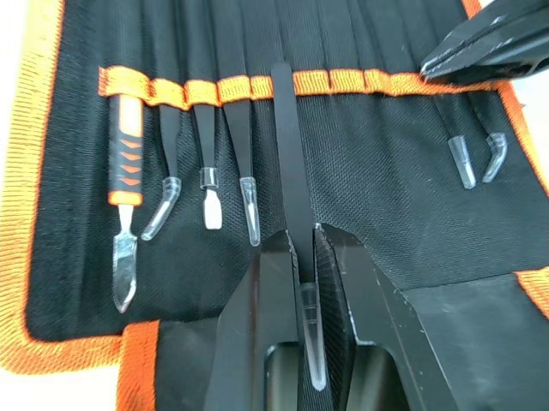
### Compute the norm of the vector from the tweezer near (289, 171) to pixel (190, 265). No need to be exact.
Taking depth into account, the tweezer near (289, 171) and pixel (190, 265) are 5 cm apart.

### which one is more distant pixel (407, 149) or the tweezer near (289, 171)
Of pixel (407, 149) and the tweezer near (289, 171), the one farther from the camera is pixel (407, 149).

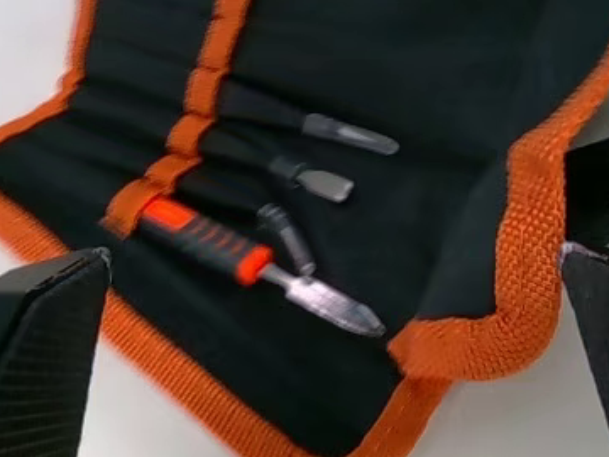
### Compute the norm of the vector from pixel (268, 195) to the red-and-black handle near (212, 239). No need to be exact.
Taking depth into account, pixel (268, 195) and the red-and-black handle near (212, 239) are 2 cm apart.

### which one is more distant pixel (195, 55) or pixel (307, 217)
Of pixel (195, 55) and pixel (307, 217), the one farther from the camera is pixel (195, 55).

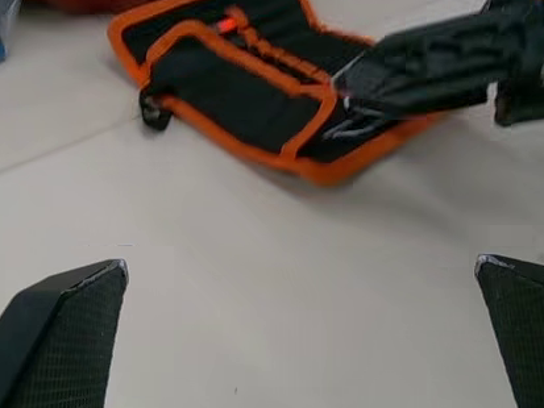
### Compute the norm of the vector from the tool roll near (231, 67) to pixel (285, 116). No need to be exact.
Taking depth into account, the tool roll near (231, 67) and pixel (285, 116) are 6 cm apart.

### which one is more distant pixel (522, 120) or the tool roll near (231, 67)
Of pixel (522, 120) and the tool roll near (231, 67), the one farther from the camera is the tool roll near (231, 67).

